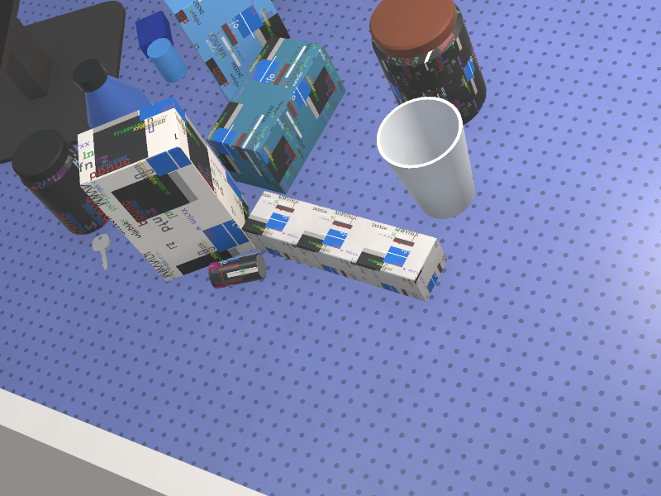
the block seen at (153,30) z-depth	50.0 in
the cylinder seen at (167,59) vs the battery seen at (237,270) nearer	The battery
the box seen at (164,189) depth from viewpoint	38.4 in
